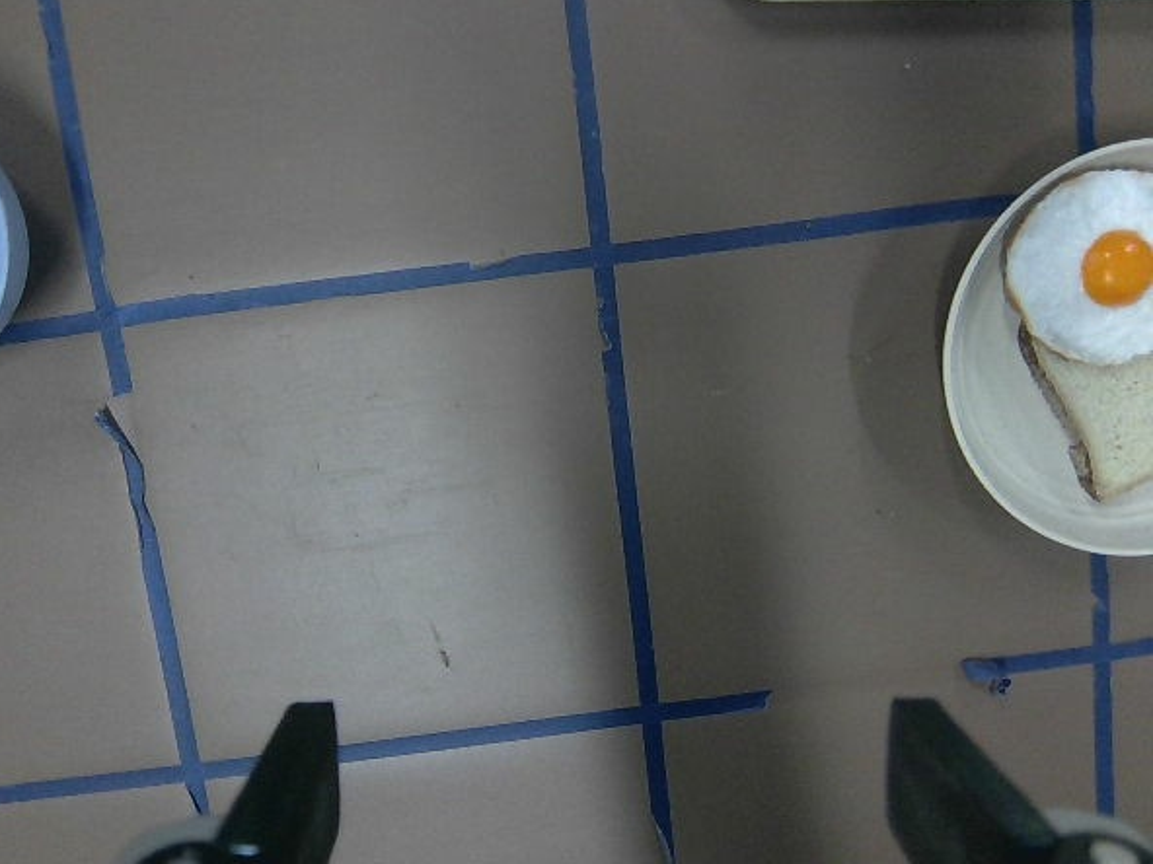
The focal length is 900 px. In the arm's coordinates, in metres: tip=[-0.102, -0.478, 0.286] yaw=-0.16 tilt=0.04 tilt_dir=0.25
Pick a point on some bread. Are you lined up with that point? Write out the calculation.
Bread: pixel (1103, 401)
Going straight down, the gripper lands at: (545, 458)
Gap right in the picture ≈ 0.271 m
Gap up in the picture ≈ 0.023 m
Picture right, in the arm's axes = (cos(yaw), sin(yaw)) = (cos(-0.16), sin(-0.16)) = (0.987, -0.159)
Picture up, in the arm's axes = (-sin(yaw), cos(yaw)) = (0.159, 0.987)
Move = gap right × picture right + gap up × picture up = 0.271 × (0.987, -0.159) + 0.023 × (0.159, 0.987) = (0.271, -0.020) m
Target = tip + move = (-0.102, -0.478) + (0.271, -0.020) = (0.169, -0.498) m
Length of the move = √(0.271² + (-0.020)²) = 0.272 m
Lined up (within 0.02 m)? 0.272 ≥ 0.02, so no
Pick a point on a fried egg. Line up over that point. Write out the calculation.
Fried egg: pixel (1081, 250)
Going straight down, the gripper lands at: (545, 458)
Gap right in the picture ≈ 0.249 m
Gap up in the picture ≈ 0.096 m
Picture right, in the arm's axes = (cos(yaw), sin(yaw)) = (cos(-0.16), sin(-0.16)) = (0.987, -0.159)
Picture up, in the arm's axes = (-sin(yaw), cos(yaw)) = (0.159, 0.987)
Move = gap right × picture right + gap up × picture up = 0.249 × (0.987, -0.159) + 0.096 × (0.159, 0.987) = (0.261, 0.055) m
Target = tip + move = (-0.102, -0.478) + (0.261, 0.055) = (0.159, -0.423) m
Length of the move = √(0.261² + 0.055²) = 0.267 m
Lined up to begin with (within 0.02 m)? 0.267 ≥ 0.02, so no
